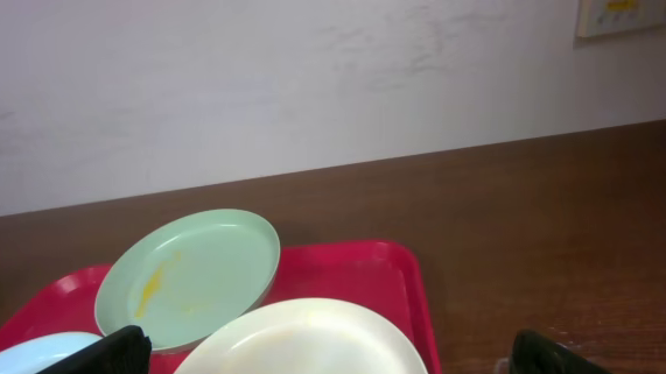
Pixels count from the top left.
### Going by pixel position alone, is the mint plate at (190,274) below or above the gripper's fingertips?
Above.

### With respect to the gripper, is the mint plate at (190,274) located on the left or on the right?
Left.

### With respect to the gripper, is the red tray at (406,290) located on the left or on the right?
Right.

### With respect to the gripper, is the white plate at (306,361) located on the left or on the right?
Left.

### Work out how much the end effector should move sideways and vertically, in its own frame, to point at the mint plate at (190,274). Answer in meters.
Left: 0.147 meters; down: 0.161 meters.

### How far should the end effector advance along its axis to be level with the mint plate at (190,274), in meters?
0.265 meters.

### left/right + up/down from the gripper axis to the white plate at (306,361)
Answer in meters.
Left: 0.017 meters; down: 0.157 meters.

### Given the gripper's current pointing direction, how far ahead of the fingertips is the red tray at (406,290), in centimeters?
21.2 centimeters.

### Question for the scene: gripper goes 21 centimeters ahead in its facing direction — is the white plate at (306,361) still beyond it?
No.

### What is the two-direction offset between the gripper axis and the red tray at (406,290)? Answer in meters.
Right: 0.072 meters; down: 0.141 meters.

